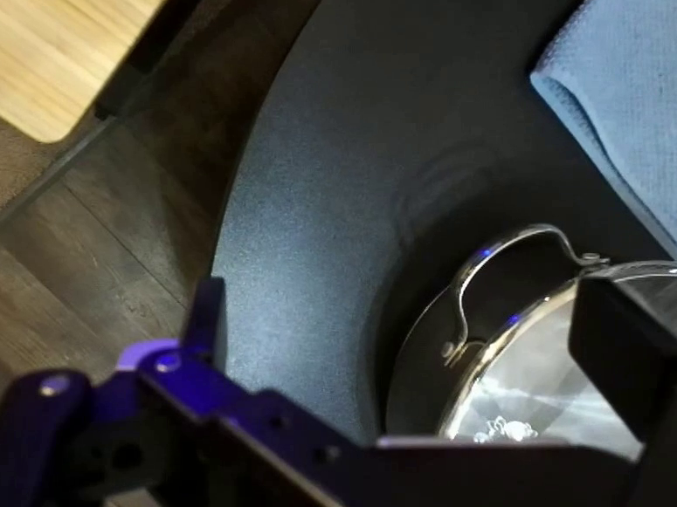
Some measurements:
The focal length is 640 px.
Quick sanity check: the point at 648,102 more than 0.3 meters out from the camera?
yes

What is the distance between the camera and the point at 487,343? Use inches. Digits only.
14.4

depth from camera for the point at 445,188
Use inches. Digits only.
18.1

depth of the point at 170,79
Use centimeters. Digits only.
109.8

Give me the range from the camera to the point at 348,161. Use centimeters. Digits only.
44.0

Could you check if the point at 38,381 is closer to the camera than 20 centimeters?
yes

